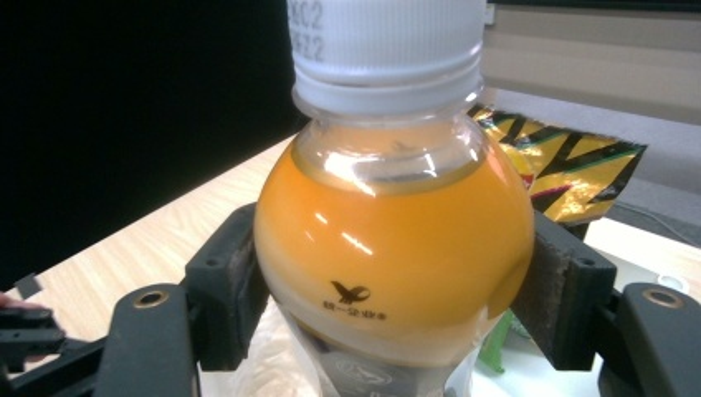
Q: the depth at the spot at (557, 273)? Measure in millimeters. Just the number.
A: 74
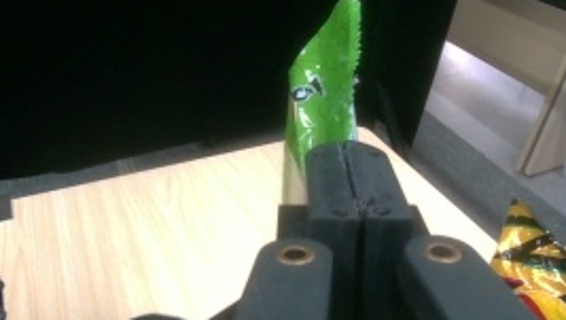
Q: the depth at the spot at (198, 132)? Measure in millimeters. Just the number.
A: 1422
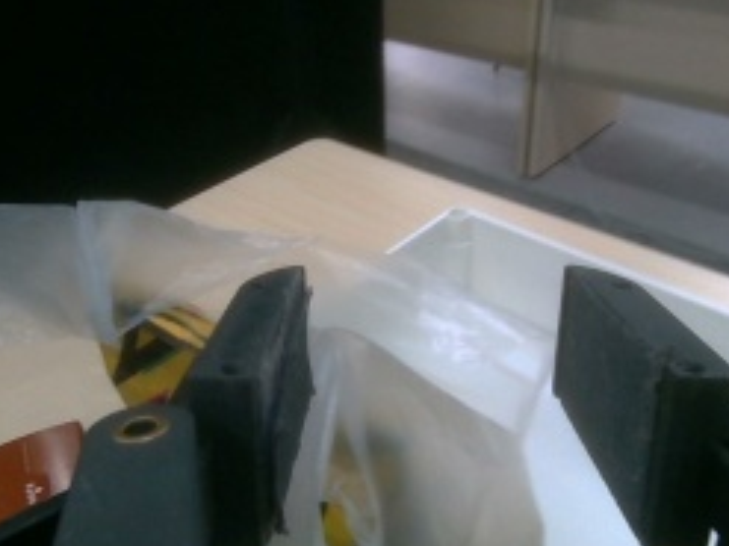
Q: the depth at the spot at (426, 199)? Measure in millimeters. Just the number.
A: 693
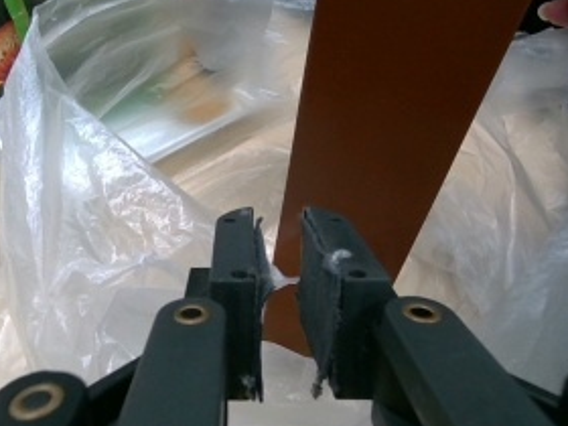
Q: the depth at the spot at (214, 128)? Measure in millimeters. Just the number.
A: 333
